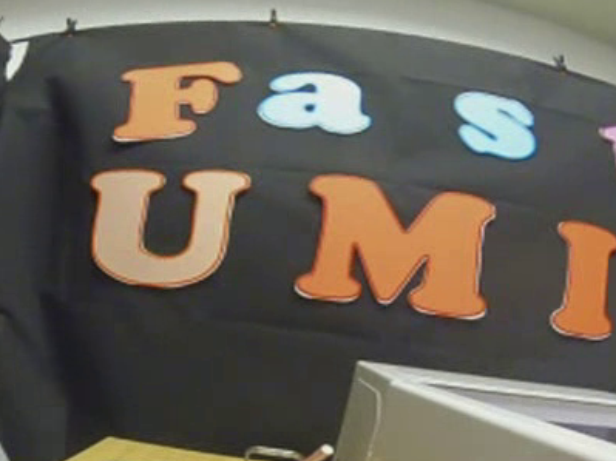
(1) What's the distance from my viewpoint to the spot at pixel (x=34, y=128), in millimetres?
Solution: 1046 millimetres
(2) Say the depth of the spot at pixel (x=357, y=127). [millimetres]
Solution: 1024 millimetres
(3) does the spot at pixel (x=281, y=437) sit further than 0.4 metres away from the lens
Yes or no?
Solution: Yes
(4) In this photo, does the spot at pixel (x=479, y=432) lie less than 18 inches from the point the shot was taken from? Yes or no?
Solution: Yes
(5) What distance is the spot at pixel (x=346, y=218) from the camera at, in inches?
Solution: 37.5 inches
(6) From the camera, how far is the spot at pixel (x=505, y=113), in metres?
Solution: 1.039 metres
